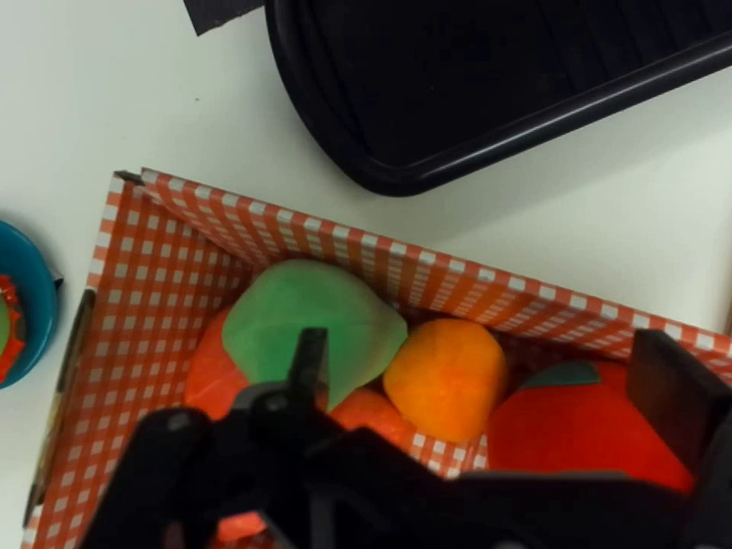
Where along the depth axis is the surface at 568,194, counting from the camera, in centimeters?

28.5

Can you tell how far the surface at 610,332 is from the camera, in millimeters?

202

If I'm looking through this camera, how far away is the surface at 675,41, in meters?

0.276

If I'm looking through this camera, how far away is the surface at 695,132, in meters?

0.278

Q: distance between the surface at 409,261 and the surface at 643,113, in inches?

6.6

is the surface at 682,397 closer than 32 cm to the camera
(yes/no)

yes

